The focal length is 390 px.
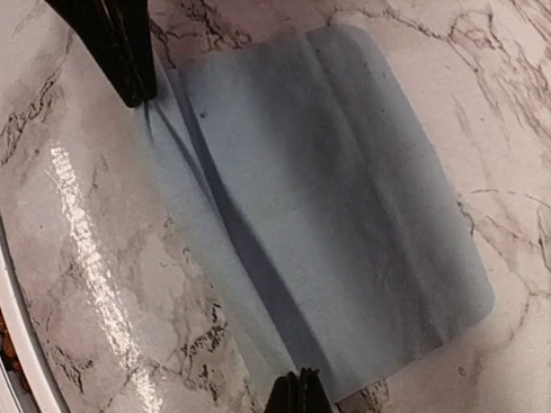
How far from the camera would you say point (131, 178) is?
0.131 m

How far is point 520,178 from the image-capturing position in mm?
148

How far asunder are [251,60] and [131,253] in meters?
0.086

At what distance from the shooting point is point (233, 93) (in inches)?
5.61

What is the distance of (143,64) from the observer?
0.331ft

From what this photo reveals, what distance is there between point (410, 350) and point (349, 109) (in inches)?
3.67

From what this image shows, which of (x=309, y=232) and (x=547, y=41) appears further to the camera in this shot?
(x=547, y=41)

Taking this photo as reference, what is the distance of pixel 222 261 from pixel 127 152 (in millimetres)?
52

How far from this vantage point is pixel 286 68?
14.7 centimetres

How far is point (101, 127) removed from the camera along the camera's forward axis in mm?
134

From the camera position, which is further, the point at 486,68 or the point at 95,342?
the point at 486,68

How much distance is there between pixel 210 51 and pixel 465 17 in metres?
0.131

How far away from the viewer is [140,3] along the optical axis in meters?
0.085

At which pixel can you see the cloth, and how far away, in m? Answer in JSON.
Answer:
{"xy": [323, 199], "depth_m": 0.136}

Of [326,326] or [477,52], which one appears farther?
[477,52]

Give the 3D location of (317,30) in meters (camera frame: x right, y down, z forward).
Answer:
(0.017, -0.075, 0.153)

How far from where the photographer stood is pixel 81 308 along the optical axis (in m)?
0.119

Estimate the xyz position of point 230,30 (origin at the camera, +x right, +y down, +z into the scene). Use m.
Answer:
(-0.019, -0.072, 0.149)
